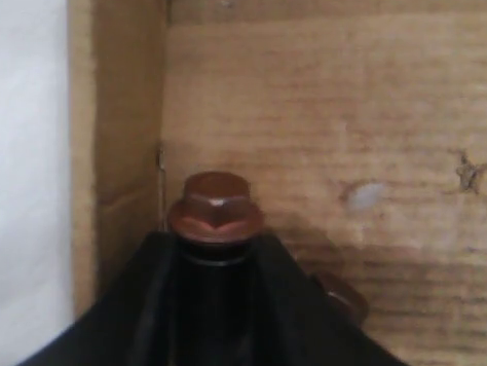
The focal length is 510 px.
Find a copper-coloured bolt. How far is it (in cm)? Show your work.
Pixel: (217, 213)
Endpoints: (171, 208), (258, 208)
Size in pixels = 258 − 171 = 87 px
True size ≈ 1.8 cm
Distance = focal length × true size / size in pixels = 510 × 1.8 / 87 = 10.6 cm
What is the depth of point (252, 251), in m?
0.105
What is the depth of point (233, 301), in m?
0.103
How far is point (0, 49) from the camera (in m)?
0.116
